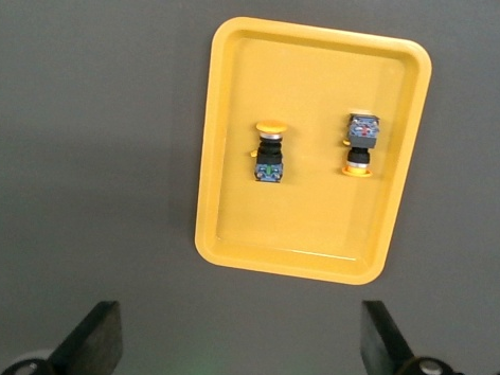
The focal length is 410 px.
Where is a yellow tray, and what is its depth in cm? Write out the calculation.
Pixel: (319, 225)
Edges: (290, 274), (325, 29)
Size in the image = √((325 − 290)² + (274 − 29)²) = 247 px
Real size ≈ 33.2 cm
Depth = focal length × real size / size in the image = 410 × 33.2 / 247 = 55.1 cm
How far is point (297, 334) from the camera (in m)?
0.642
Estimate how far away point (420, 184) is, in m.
0.559
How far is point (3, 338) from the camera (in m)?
0.682
